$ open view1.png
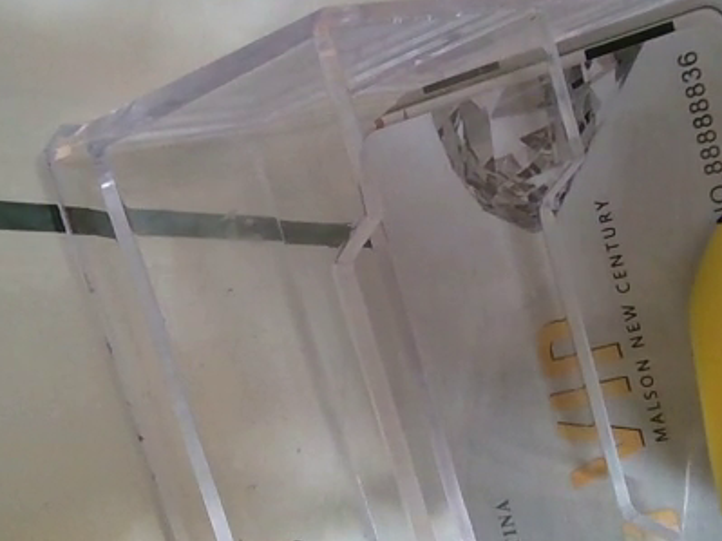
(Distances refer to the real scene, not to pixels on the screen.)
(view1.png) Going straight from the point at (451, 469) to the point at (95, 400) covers 6 centimetres.
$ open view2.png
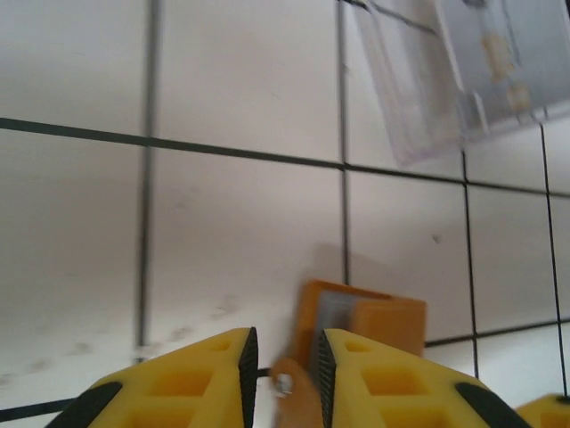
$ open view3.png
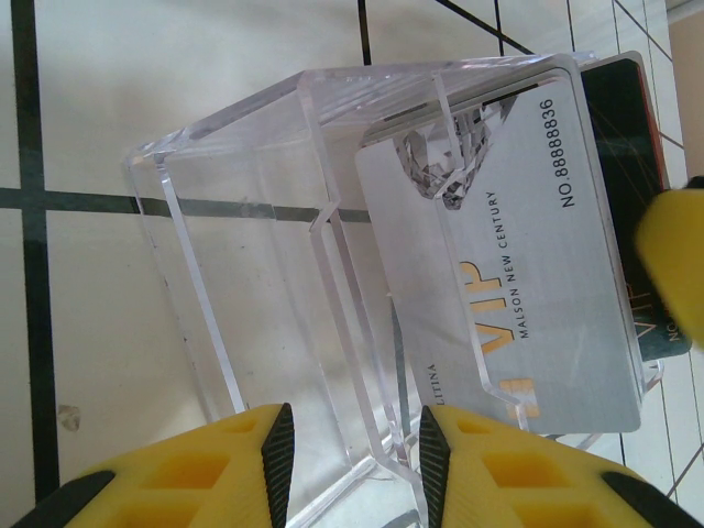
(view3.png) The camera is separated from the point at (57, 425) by 9 centimetres.
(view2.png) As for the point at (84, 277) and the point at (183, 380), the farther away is the point at (84, 277).
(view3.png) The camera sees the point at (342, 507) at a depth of 13 centimetres.
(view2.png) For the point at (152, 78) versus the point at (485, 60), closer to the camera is the point at (152, 78).
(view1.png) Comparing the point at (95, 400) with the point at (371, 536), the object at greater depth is the point at (371, 536).
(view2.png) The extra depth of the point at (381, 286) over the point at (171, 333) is 5 centimetres.
